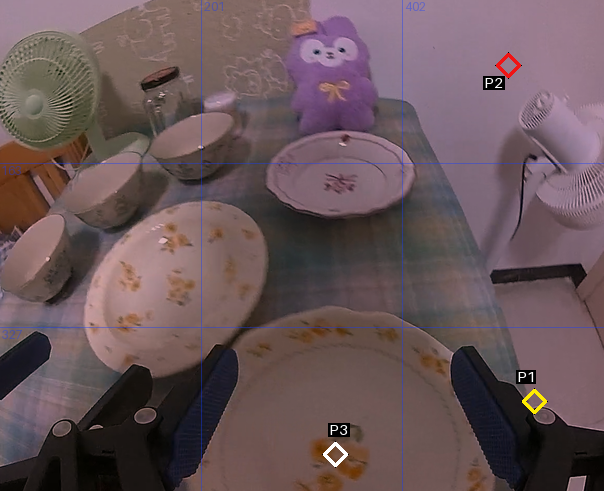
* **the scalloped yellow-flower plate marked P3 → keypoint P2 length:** 71.4 cm
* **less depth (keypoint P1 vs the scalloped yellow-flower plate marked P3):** The scalloped yellow-flower plate marked P3
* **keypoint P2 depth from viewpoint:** 47.8 cm
